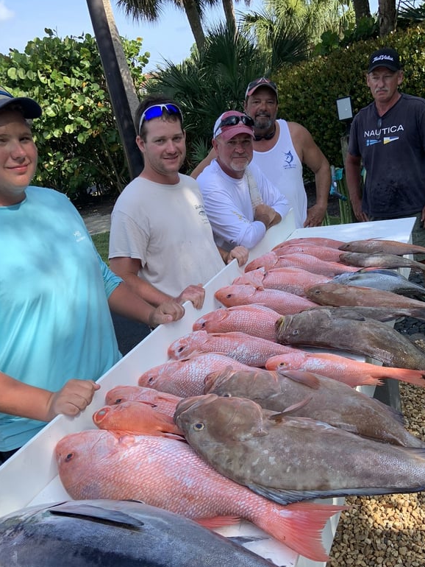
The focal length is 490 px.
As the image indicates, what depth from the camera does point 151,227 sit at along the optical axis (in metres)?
3.02

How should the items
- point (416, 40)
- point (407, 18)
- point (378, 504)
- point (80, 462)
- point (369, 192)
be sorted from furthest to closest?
point (407, 18) > point (416, 40) > point (369, 192) > point (378, 504) > point (80, 462)

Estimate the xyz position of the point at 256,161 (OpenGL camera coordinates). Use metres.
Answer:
(0.42, 1.16, -4.78)

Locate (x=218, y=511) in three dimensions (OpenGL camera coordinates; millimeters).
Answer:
(17, -632, -1330)

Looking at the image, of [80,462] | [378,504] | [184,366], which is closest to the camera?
[80,462]

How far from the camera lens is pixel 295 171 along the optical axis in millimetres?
4779

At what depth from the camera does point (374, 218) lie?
5.35 metres

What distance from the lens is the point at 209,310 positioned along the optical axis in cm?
273

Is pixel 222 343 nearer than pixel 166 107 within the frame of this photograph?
Yes

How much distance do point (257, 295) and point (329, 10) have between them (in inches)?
1566

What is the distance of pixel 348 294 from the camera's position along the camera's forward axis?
8.11 ft

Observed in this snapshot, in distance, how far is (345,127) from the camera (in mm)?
10091

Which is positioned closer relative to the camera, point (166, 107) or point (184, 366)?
point (184, 366)

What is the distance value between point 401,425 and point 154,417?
84cm

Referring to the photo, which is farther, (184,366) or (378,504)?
(378,504)

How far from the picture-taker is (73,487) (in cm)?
148

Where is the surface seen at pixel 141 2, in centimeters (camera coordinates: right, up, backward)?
(-276, 1096, -2012)

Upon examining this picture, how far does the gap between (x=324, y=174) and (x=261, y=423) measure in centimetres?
432

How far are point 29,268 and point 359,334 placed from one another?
1.40 m

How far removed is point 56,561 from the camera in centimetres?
117

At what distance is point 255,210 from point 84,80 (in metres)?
10.1

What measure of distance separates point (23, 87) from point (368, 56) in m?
7.62

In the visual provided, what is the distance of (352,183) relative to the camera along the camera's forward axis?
19.3 ft
